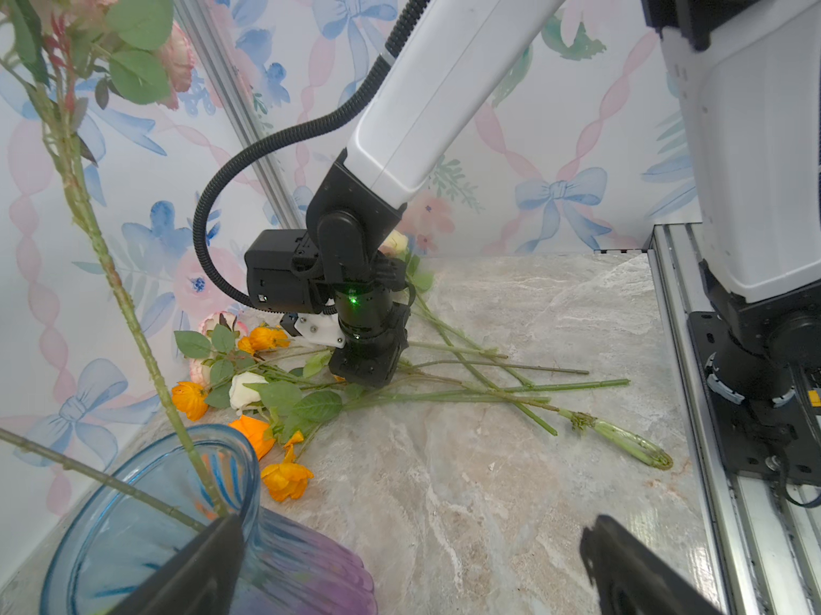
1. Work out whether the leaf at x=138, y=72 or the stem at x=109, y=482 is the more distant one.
leaf
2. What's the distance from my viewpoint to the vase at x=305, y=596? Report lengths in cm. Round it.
23
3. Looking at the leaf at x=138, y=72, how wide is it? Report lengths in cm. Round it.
3
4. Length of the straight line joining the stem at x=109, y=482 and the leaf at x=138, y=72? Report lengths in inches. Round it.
9
